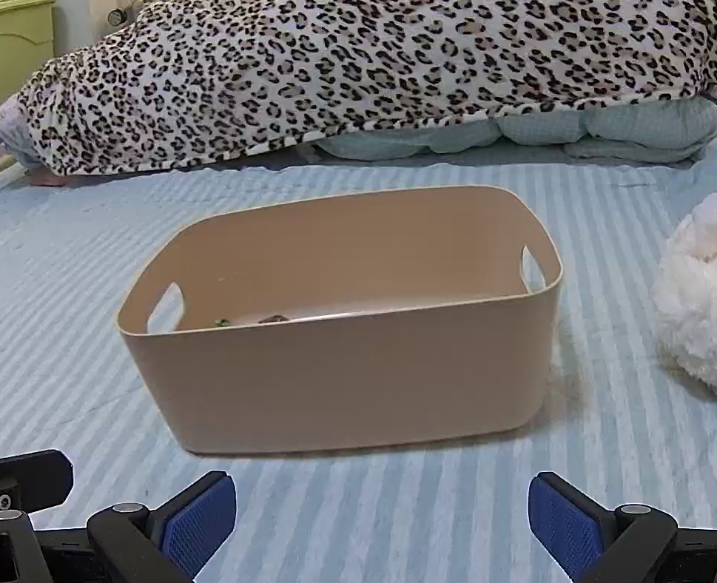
which one closer to camera, the leopard-print blanket seen at (408, 40) or the spot at pixel (46, 429)? -> spot at pixel (46, 429)
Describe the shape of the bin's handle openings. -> Rounded ovals
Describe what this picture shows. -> A beige plastic bin sits on a blue and white striped bed cover, with a leopard-print blanket behind it, a fluffy white object at the right and two blue-padded gripper fingers in the foreground.
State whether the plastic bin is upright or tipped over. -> The bin is standing upright.
